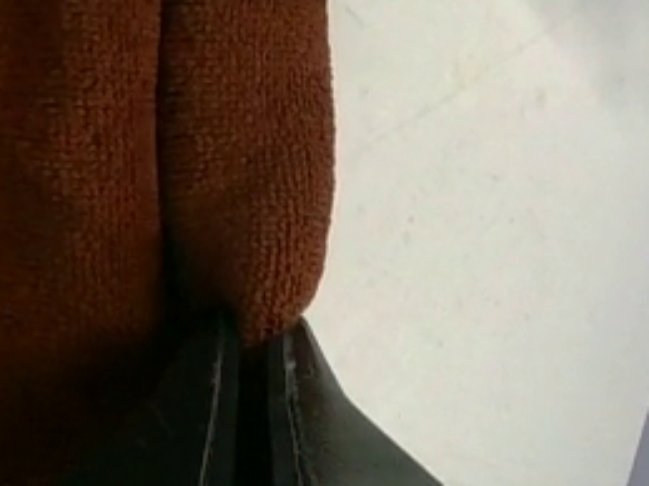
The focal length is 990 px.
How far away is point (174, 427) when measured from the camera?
0.10 metres

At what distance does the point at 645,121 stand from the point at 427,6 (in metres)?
0.19

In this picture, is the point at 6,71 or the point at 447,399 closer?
the point at 6,71

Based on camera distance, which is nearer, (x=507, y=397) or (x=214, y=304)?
(x=214, y=304)

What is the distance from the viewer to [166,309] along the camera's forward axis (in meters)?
0.14

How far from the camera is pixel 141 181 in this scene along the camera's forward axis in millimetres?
137

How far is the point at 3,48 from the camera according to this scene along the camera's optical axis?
12.3cm

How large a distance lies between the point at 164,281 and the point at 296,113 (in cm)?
3.1

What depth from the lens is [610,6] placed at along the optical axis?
1.155 ft

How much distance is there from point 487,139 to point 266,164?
0.16m

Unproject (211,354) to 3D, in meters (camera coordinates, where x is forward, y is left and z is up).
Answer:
(0.124, 0.014, -0.014)

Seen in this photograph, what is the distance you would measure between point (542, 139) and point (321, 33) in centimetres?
19.2

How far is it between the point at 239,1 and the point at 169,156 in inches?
0.95

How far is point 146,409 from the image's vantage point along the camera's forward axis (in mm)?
103

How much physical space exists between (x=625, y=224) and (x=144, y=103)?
1.057 feet

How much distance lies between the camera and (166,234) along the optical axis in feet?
0.47

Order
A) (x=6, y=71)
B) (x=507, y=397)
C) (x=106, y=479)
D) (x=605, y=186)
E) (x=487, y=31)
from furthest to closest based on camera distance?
(x=605, y=186) > (x=507, y=397) > (x=487, y=31) > (x=6, y=71) > (x=106, y=479)

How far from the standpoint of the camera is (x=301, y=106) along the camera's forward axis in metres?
0.14

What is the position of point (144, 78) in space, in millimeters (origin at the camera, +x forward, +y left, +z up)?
(135, 25, 23)

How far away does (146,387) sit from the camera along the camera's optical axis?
14.5cm

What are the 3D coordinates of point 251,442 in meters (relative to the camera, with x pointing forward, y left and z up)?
(0.123, 0.009, -0.025)

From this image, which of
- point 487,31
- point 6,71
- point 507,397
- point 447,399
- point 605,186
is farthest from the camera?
point 605,186

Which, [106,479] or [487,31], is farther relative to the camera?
[487,31]
